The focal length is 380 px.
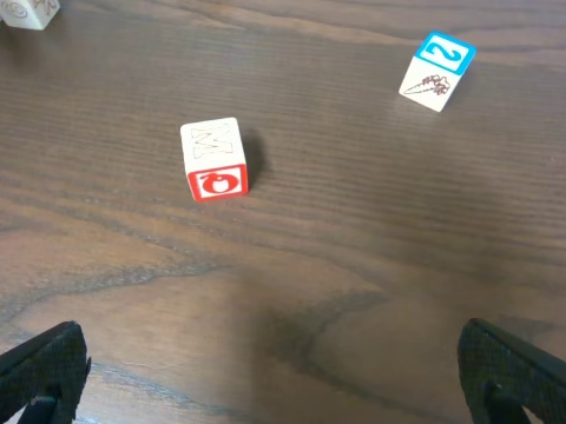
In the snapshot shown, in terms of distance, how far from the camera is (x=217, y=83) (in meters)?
0.252

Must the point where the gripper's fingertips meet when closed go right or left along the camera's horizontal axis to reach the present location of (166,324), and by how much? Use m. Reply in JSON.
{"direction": "left", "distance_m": 0.051}

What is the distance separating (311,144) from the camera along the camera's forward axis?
0.758 feet

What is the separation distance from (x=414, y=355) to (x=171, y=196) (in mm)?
147

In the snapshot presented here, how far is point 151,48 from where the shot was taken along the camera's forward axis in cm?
26.4

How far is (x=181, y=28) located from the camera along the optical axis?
27.5cm

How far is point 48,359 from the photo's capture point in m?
0.082

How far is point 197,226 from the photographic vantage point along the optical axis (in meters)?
0.203

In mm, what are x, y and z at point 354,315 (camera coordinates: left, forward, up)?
(-34, 185, -49)

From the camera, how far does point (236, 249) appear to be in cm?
19.8

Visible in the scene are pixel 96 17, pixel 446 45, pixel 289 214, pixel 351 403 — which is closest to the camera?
pixel 351 403

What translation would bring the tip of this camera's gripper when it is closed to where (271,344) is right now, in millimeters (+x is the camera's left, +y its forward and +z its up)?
(1, 82, -27)

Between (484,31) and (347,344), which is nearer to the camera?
(347,344)

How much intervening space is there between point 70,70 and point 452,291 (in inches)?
10.74

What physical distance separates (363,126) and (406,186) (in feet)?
0.155

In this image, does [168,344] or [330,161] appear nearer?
[168,344]

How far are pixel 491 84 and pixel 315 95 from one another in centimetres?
11.9

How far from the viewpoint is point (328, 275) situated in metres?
0.193

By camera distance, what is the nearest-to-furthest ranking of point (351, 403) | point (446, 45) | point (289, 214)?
point (351, 403), point (289, 214), point (446, 45)

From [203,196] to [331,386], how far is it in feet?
0.371

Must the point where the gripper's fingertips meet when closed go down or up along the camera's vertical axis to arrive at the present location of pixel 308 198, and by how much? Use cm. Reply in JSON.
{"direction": "up", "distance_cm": 4.2}

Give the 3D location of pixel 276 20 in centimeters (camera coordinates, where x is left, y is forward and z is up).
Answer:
(0.5, 28.3, 14.3)

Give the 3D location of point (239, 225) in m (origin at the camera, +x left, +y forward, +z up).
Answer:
(0.023, 0.204, -0.007)

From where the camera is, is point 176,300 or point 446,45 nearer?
point 176,300

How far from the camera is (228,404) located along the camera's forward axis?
165 mm

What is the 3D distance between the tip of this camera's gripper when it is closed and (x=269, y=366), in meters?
0.086

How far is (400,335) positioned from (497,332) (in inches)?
4.10
